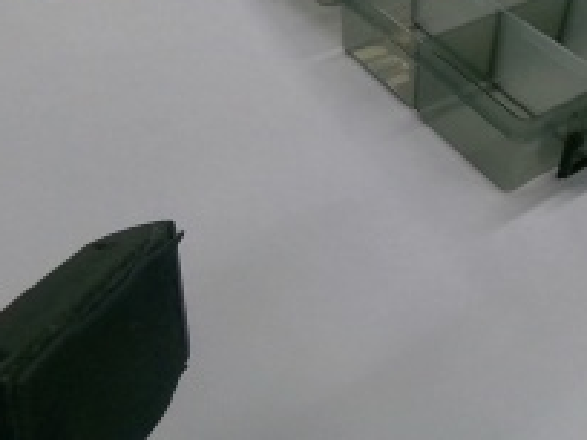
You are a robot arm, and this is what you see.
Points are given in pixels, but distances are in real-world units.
The Euclidean distance from the point at x=280, y=329 to the point at x=476, y=176 measures 4.2 inches.
From the viewpoint of this photo, the point at x=122, y=300 is 3.1 inches away.
The estimated depth of the point at x=536, y=127 from the camera is 8.7 inches.
Depth-wise, of the point at x=223, y=306 and the point at x=340, y=81, the nearer is the point at x=223, y=306.
Of the point at x=476, y=176 and the point at x=280, y=329, the camera is closer to the point at x=280, y=329.
Relative to the camera, the point at x=476, y=386 sits at a depth of 7.8 inches.
